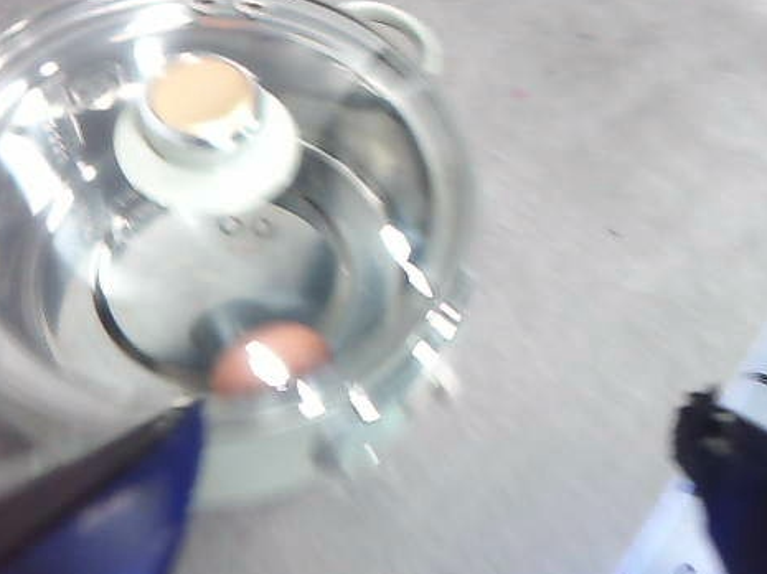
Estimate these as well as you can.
The off-center distance of the pot at pixel (282, 459) from the gripper centerline is 71 mm to the left.
To line the gripper up with the brown-orange egg at pixel (269, 357), it needs to move 85 mm to the left.
Only counting the approach direction, the brown-orange egg at pixel (269, 357) is forward of the fingertip plane by 214 mm.
To point straight at the pot at pixel (282, 459), the robot's hand shifts in its camera picture down.
